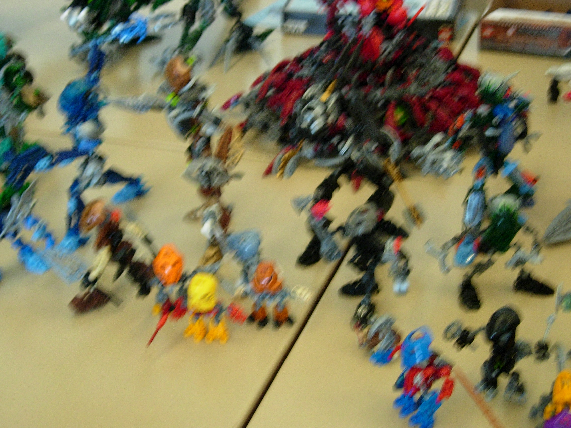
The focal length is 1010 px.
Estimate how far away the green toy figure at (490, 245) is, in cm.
95.3
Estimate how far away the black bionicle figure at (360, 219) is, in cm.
98.5
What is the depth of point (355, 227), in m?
0.945
